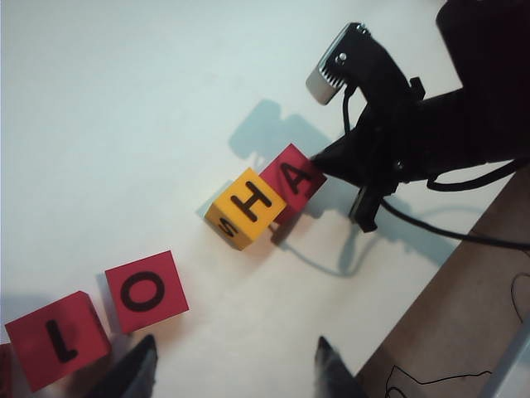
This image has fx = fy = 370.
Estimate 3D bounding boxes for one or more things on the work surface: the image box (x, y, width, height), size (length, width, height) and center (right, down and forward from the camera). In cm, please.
yellow letter block: [205, 168, 81, 82], [4.9, 4.8, 6.0], [-2.1, 1.3, 35.3] cm

